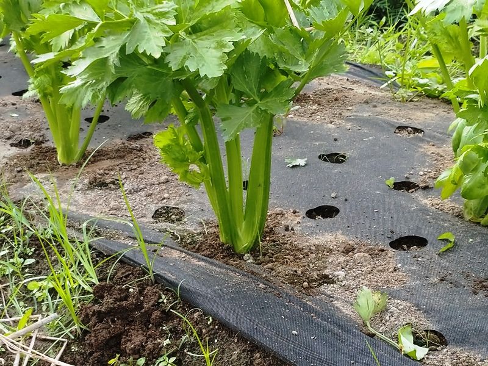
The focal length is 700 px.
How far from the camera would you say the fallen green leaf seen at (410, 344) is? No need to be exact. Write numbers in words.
ninety centimetres
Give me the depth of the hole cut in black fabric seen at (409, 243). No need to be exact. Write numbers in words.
one hundred thirteen centimetres
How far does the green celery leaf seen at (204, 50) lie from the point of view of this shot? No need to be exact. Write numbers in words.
eighty-two centimetres
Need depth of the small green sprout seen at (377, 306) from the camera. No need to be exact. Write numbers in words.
ninety-six centimetres
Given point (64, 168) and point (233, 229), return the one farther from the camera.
point (64, 168)
